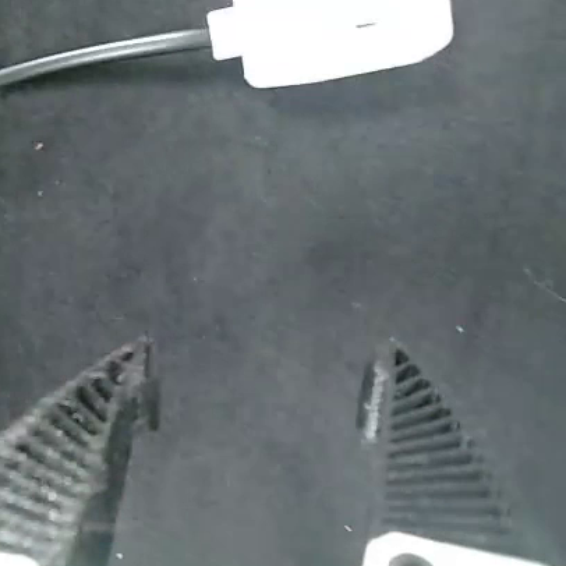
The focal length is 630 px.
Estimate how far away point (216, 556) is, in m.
0.188
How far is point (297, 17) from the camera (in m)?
0.156
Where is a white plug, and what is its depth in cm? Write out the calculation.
Pixel: (311, 17)
Edges: (209, 26), (449, 2)
Apparent span = √((449 - 209)² + (26 - 2)²) = 241 px
Actual span ≈ 5.7 cm
Depth = focal length × actual span / apparent span = 630 × 5.7 / 241 = 14.9 cm
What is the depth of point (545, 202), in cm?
17.2
